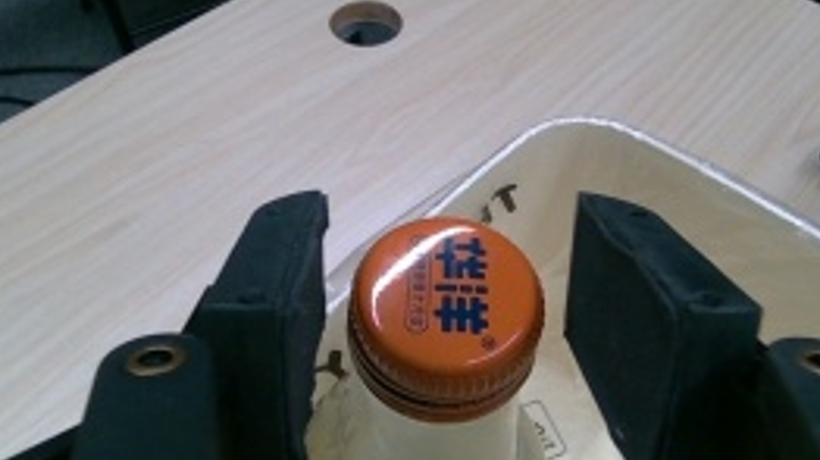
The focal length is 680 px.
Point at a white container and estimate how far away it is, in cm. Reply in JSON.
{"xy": [593, 161], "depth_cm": 21.8}
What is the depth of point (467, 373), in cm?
8.6
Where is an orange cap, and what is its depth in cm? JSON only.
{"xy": [442, 292], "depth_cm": 9.2}
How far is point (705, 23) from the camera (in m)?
0.468
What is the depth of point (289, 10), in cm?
47.3
